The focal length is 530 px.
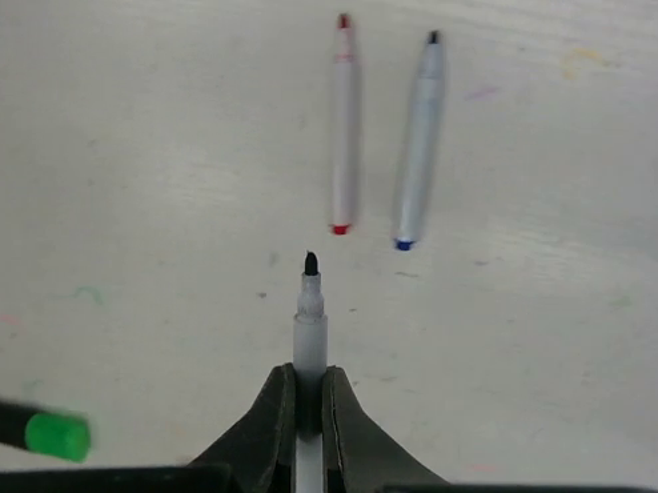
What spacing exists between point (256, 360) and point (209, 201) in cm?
8.5

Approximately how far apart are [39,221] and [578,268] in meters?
0.261

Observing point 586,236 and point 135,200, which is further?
point 135,200

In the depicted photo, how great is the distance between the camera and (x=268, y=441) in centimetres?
9.2

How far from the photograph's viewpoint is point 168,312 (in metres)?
0.270

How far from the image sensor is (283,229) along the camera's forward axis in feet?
0.800

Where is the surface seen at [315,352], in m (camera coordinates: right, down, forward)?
(-0.003, 0.026, 0.128)

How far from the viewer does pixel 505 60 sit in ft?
0.675

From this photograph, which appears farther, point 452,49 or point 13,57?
point 13,57

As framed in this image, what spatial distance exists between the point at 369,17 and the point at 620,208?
0.126 meters

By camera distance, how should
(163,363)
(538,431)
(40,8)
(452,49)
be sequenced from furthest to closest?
(163,363)
(538,431)
(40,8)
(452,49)

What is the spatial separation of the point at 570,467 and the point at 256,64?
24.1cm

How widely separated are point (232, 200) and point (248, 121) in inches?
1.44

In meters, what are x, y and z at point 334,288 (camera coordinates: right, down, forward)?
(0.003, 0.020, 0.248)

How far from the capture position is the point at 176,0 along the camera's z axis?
22.1cm

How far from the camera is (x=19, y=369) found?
11.93 inches

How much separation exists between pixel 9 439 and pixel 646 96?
0.374 metres

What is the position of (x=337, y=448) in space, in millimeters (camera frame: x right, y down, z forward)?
(2, 36, 91)

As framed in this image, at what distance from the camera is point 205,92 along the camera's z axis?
0.230m

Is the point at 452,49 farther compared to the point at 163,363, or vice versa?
the point at 163,363

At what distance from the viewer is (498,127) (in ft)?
0.700

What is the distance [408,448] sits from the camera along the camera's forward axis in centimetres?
26.8

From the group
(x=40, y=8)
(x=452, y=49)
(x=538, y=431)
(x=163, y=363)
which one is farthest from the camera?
(x=163, y=363)
